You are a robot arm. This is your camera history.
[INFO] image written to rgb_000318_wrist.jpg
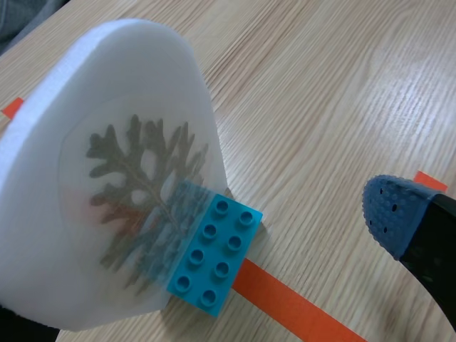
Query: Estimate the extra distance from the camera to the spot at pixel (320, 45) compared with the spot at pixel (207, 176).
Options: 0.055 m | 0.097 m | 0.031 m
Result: 0.097 m
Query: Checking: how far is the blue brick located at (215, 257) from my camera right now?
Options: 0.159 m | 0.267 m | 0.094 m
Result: 0.159 m
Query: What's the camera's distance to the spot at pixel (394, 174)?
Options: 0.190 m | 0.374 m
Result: 0.190 m
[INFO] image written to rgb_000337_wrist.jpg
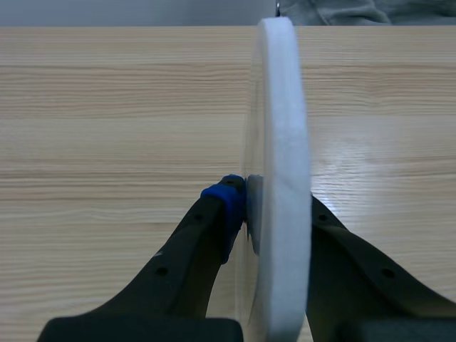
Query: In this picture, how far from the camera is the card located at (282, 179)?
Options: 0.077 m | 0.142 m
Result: 0.077 m
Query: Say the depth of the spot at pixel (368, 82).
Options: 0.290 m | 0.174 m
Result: 0.290 m
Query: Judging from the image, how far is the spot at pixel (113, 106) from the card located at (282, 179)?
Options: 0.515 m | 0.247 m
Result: 0.247 m
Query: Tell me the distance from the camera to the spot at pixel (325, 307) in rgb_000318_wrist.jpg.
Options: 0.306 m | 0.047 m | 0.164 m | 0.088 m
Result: 0.164 m
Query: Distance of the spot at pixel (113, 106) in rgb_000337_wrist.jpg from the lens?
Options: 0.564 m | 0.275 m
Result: 0.275 m
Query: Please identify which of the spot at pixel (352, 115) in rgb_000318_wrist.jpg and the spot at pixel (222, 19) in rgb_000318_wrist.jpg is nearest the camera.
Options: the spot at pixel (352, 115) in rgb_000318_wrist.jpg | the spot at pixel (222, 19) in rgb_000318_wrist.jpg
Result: the spot at pixel (352, 115) in rgb_000318_wrist.jpg
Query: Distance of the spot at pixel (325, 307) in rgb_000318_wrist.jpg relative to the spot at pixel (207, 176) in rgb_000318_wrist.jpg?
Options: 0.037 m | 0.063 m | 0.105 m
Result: 0.105 m
